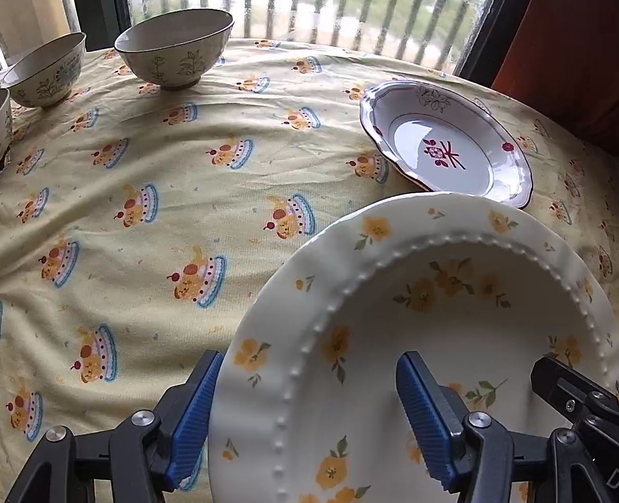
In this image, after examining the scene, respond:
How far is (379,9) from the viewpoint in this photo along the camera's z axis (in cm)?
148.6

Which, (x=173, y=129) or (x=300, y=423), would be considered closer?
(x=300, y=423)

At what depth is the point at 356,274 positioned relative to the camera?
0.363ft

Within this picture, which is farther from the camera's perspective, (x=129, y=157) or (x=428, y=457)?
(x=129, y=157)

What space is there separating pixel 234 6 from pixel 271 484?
7.250 feet

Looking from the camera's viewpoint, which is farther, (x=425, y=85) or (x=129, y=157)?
(x=425, y=85)

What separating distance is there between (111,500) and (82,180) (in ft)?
0.810

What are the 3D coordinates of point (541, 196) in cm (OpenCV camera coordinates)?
(25.9, -6.7, 28.7)

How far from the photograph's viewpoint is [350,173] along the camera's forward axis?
0.254 metres

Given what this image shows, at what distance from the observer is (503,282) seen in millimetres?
127

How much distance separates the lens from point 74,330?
164 millimetres

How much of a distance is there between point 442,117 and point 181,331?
1.045ft

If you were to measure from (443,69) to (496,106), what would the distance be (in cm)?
185.2

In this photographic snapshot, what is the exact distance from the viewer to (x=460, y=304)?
130 mm

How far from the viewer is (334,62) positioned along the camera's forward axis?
0.351m

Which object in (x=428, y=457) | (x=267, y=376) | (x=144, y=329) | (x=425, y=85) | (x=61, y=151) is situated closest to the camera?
(x=428, y=457)

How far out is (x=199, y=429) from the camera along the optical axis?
0.267 feet

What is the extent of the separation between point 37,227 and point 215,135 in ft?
0.573

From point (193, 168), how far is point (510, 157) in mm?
297

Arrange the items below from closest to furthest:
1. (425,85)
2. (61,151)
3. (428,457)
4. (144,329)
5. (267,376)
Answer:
(428,457), (267,376), (144,329), (61,151), (425,85)

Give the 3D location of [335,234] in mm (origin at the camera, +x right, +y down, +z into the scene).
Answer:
(9, -6, 116)

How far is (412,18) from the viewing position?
149.8cm

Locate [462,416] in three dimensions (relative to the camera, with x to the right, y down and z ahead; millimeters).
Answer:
(43, 45, 73)
